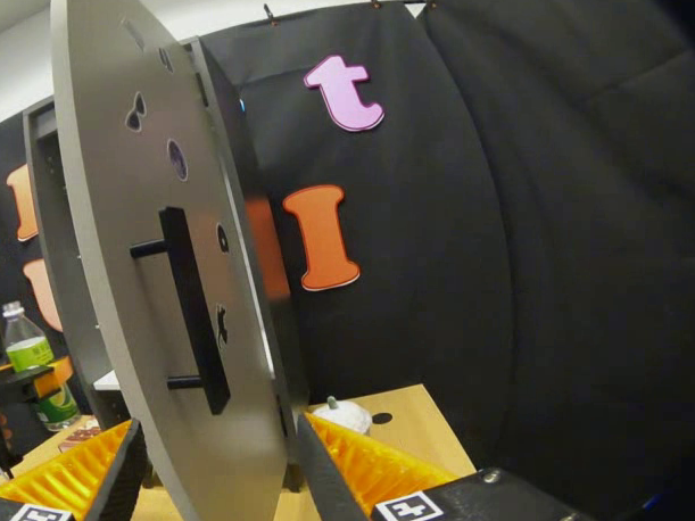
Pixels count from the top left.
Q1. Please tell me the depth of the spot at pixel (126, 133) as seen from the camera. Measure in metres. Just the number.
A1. 0.210

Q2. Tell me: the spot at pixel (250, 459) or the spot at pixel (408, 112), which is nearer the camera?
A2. spot at pixel (250, 459)

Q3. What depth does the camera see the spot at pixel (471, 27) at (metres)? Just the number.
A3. 0.817

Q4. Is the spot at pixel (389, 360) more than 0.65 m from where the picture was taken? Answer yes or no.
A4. Yes.

